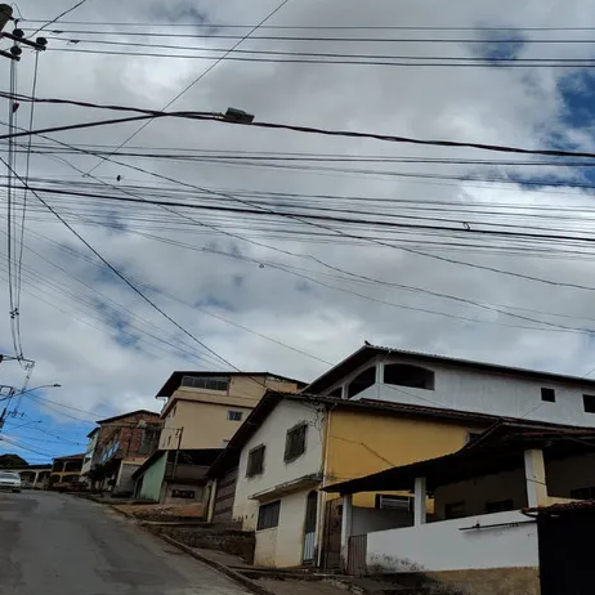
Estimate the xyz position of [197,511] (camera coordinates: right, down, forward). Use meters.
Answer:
(-5.41, 11.70, 34.51)

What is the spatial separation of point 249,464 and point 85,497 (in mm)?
26893

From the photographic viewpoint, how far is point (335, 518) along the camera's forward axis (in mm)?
17801

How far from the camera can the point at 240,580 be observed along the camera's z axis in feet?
44.7

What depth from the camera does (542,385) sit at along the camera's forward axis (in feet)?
96.6

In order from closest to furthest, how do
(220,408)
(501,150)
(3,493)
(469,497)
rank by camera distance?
1. (501,150)
2. (469,497)
3. (3,493)
4. (220,408)

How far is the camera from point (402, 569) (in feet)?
45.5

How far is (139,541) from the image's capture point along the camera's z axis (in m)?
18.6

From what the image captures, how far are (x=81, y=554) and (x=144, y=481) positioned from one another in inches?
1322

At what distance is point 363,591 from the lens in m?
13.4

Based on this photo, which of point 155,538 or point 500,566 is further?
point 155,538

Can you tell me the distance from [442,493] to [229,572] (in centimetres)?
795

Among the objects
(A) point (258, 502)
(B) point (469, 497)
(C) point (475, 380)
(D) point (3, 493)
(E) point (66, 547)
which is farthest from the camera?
(D) point (3, 493)

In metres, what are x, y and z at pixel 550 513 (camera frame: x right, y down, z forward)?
(4.24, 3.62, 10.33)

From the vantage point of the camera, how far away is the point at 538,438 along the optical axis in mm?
12056

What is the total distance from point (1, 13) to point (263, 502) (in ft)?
59.8

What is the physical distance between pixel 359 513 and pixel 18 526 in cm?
989

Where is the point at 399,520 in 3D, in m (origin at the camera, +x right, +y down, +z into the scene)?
(2.84, 6.21, 17.33)

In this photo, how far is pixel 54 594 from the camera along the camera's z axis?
9.48 metres

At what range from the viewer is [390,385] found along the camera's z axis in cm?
2660

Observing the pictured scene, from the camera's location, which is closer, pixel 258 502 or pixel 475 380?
pixel 258 502

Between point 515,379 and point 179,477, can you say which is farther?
point 179,477

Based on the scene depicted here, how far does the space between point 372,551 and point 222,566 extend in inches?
144
